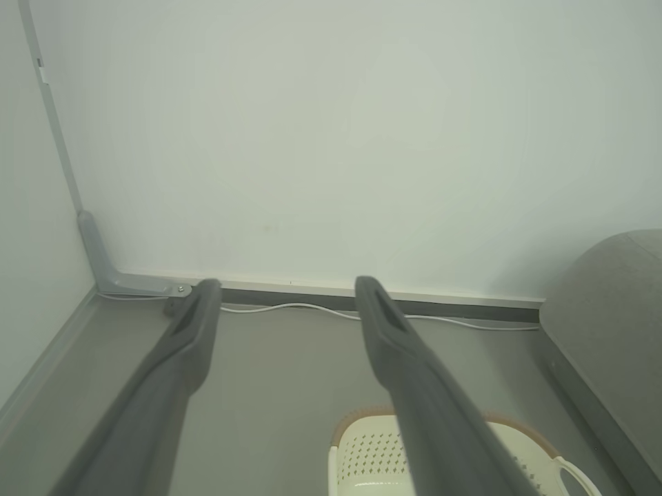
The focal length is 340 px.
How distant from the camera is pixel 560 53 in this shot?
585mm

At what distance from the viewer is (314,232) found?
0.745 metres

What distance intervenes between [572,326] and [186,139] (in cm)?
79.7

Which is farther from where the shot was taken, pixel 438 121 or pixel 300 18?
pixel 438 121

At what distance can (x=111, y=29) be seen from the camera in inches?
19.93

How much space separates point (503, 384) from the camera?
0.736 m

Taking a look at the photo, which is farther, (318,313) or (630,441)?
(318,313)

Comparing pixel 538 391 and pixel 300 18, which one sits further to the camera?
pixel 538 391

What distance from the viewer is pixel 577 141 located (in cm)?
67.2

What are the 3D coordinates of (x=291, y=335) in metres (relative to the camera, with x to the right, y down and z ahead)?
(-0.090, 0.201, 0.767)

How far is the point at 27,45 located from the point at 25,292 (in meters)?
0.391

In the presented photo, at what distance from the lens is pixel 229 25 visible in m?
0.526

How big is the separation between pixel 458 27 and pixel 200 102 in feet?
1.445

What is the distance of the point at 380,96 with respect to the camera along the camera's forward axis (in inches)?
23.78

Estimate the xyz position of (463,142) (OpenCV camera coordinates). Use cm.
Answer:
(24.4, -19.7, 65.9)

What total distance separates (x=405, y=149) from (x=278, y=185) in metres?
0.252

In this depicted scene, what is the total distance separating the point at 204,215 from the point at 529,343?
827 millimetres

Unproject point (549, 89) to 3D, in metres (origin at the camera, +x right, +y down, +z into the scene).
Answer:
(0.375, -0.273, 0.617)

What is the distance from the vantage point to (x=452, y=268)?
824mm

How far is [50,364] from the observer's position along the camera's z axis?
57.4 cm

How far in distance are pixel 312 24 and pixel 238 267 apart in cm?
50.6
